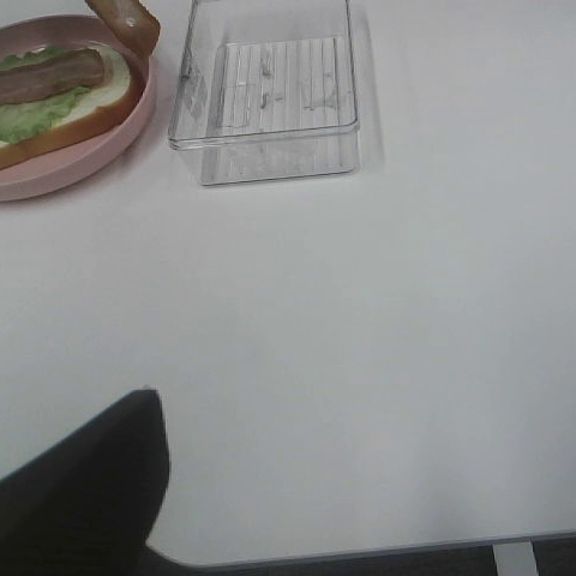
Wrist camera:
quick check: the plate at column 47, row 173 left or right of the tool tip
Left

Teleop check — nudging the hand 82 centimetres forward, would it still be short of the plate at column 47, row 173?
No

